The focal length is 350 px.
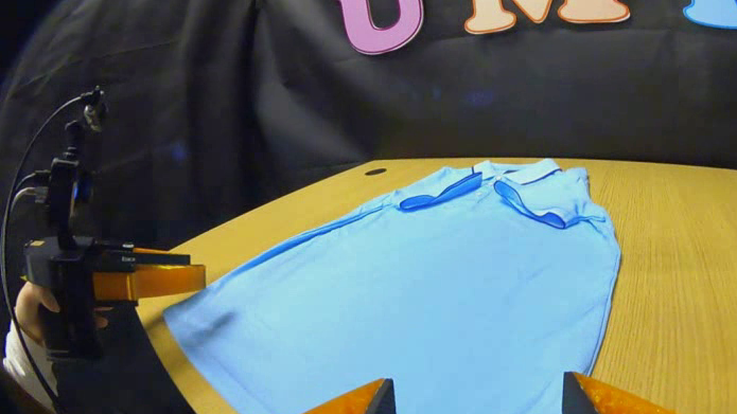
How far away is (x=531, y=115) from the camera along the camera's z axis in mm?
654

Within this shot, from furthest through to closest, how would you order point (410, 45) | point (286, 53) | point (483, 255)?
point (286, 53) → point (410, 45) → point (483, 255)

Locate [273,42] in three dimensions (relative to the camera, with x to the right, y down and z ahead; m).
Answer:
(-0.379, -0.634, 1.022)

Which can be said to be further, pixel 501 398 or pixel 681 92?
pixel 681 92

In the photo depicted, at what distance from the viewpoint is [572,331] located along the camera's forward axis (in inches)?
7.42

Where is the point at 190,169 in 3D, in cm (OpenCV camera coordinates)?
(-56.8, -13.9, 94.6)

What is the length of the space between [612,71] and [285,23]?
3.180 ft

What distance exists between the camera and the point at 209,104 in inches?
36.38

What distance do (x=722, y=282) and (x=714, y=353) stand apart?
0.102m

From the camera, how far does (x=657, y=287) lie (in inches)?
7.58

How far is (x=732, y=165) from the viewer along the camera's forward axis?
0.381 m

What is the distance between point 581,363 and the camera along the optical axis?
0.518ft

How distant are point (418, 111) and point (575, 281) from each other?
67.8 cm

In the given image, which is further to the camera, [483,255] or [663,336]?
[483,255]

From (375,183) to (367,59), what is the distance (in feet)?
1.377

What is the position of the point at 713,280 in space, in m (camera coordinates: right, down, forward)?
(0.284, 0.066, 0.168)

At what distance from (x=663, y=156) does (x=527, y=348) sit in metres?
0.617

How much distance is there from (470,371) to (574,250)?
0.186m

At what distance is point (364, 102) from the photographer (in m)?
0.907

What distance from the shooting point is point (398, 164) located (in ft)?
2.830

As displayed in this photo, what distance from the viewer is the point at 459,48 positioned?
0.687 metres

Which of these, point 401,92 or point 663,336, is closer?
point 663,336

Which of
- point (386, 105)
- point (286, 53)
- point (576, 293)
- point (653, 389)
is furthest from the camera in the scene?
point (286, 53)
